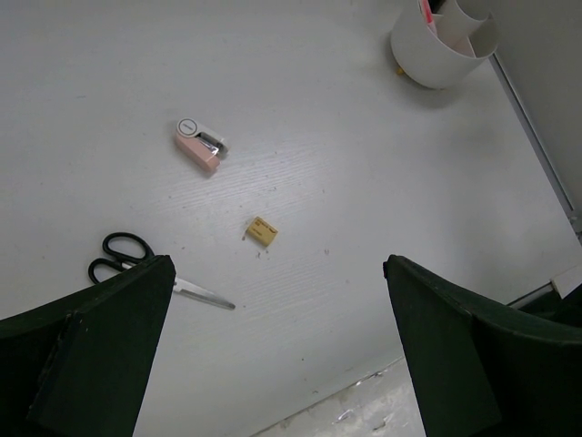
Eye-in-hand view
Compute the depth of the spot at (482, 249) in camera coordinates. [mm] 542 millimeters
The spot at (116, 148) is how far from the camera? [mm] 412 millimeters
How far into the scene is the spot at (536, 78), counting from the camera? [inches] 26.9 inches
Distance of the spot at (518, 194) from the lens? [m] 0.601 meters
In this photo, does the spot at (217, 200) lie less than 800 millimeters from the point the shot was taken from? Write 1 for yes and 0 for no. 1
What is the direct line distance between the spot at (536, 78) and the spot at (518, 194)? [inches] 10.2 inches
